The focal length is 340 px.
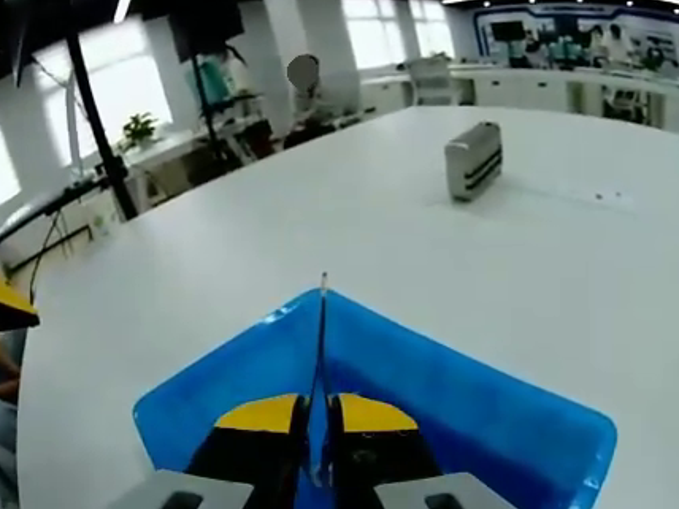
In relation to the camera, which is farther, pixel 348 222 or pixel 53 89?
pixel 53 89

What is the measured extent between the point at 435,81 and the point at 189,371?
9.784ft

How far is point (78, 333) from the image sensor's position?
0.880 feet

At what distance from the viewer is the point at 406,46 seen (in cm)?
501.0

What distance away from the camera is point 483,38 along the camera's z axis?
16.609 ft

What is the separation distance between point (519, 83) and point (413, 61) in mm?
1017

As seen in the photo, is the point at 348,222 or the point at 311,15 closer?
the point at 348,222

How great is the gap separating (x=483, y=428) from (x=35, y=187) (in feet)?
14.761

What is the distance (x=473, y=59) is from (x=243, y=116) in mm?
5399

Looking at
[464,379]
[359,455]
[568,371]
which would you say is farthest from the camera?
[568,371]

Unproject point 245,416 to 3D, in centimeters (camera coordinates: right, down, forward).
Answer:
(-2.5, 4.5, 8.3)

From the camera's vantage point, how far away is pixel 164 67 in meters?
3.366

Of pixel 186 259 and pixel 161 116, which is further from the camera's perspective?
pixel 161 116

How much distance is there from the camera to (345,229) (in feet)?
1.189

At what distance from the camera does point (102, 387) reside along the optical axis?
0.660 ft

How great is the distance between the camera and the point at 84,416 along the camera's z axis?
0.175 metres

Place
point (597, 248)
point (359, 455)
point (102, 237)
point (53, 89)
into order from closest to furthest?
point (359, 455) → point (597, 248) → point (102, 237) → point (53, 89)

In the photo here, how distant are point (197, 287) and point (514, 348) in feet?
0.925

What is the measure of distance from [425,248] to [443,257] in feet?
0.075

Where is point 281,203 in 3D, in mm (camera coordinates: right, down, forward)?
(-81, -71, 465)

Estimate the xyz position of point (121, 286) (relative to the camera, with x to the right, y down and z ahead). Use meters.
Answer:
(-0.260, 0.042, 0.341)

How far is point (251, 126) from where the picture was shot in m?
2.257

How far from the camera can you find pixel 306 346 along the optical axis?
7.19 inches
